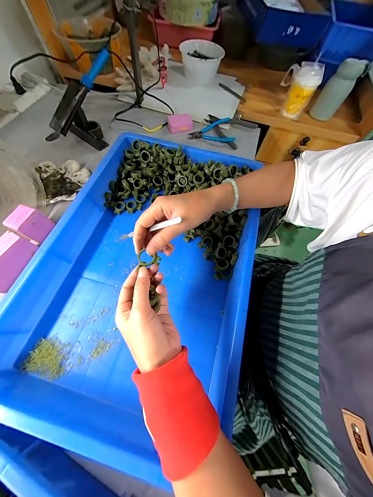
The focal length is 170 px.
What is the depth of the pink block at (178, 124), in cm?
54.9
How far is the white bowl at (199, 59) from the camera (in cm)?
65.0
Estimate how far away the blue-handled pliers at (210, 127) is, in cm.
54.8
